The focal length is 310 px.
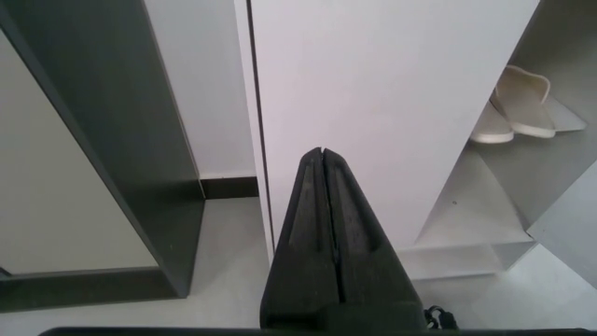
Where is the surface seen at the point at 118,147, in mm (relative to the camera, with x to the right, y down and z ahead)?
(-224, -30, 387)

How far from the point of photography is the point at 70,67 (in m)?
0.305

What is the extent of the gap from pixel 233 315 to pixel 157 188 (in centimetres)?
29.8

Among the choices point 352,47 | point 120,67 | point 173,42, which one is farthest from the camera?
point 173,42

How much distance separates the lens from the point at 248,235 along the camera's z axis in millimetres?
729

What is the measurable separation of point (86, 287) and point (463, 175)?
78.2 centimetres

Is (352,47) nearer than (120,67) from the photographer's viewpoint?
Yes

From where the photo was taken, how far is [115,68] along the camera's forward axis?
38.7 centimetres

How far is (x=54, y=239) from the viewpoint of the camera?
1.439ft

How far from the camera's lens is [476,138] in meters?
0.418

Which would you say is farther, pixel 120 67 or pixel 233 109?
pixel 233 109

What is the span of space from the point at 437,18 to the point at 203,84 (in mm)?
444

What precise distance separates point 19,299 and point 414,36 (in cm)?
79.2

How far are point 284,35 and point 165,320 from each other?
589mm

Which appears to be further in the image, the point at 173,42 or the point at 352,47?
the point at 173,42

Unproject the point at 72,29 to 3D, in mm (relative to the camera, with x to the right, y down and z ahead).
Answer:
(-225, -143, 310)

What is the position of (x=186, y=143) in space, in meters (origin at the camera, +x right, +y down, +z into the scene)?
(-0.235, -0.061, 0.657)

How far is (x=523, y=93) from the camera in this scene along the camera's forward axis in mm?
494

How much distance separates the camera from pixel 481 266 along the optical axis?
645mm

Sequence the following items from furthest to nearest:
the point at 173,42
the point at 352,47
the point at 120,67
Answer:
1. the point at 173,42
2. the point at 120,67
3. the point at 352,47

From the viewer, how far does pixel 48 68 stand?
0.277 meters

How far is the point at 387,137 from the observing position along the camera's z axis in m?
0.343

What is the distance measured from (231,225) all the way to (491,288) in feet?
1.911
